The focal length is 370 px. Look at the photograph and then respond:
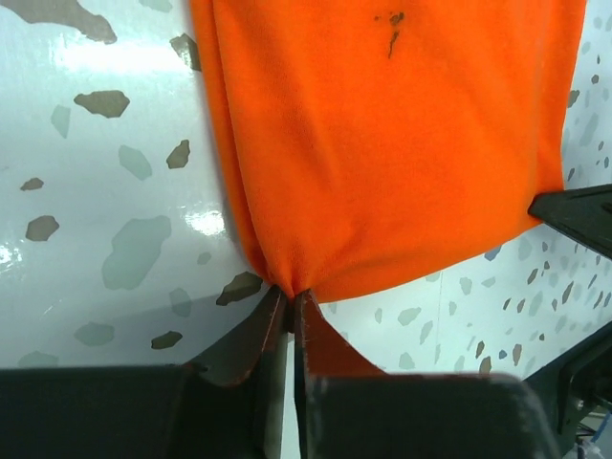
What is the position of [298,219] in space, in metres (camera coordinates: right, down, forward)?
(-0.005, -0.005, 0.140)

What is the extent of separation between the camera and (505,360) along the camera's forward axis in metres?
0.273

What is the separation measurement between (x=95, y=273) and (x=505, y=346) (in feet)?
0.877

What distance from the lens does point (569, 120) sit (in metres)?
0.247

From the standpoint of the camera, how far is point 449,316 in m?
0.221

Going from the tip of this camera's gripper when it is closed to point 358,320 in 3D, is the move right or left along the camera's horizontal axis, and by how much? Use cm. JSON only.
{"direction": "right", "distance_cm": 3.0}

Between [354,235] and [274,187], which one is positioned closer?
[274,187]

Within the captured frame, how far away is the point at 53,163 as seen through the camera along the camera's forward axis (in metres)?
0.102

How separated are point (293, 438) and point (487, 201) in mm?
180

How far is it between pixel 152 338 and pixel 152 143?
0.065 metres

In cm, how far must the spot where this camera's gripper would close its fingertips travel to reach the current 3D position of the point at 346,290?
2.7

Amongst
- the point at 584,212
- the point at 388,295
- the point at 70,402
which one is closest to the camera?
the point at 70,402

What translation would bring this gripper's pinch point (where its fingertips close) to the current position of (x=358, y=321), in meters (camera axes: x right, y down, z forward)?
(0.030, 0.019, 0.032)

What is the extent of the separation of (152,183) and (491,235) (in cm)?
17.8

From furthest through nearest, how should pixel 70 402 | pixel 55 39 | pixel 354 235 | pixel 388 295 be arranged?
pixel 388 295 → pixel 354 235 → pixel 55 39 → pixel 70 402

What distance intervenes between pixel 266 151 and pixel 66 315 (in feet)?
0.265

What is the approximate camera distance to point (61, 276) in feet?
0.357

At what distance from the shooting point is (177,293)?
0.423ft

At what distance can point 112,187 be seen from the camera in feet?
0.365

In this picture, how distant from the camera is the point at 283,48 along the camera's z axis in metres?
0.121

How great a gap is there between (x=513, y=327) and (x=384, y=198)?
17.7 cm

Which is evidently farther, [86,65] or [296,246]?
[296,246]

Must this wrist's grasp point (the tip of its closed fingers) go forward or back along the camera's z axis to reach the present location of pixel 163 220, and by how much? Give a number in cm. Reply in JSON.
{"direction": "back", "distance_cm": 2.7}

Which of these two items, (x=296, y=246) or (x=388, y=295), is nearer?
(x=296, y=246)

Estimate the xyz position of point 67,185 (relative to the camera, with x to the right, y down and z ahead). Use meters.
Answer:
(-0.070, -0.013, 0.105)

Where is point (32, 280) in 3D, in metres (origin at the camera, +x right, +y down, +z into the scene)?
(-0.080, 0.014, 0.105)

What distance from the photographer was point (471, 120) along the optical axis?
0.179m
